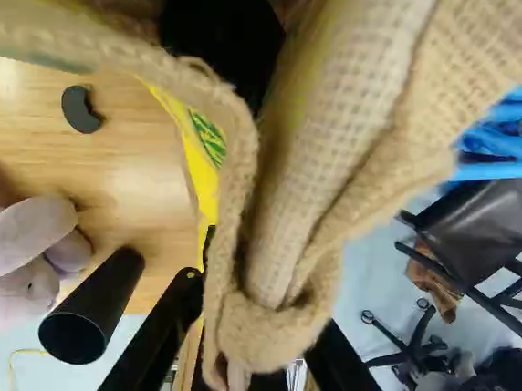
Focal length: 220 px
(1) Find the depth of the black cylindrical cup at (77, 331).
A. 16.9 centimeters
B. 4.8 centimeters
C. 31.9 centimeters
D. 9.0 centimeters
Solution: C.
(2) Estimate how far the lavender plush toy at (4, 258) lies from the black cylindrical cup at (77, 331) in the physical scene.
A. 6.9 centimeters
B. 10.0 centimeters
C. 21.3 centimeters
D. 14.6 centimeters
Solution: D.
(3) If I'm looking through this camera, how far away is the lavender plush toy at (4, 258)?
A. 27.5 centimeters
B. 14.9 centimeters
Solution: A.
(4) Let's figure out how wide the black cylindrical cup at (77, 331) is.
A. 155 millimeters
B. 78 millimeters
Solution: B.
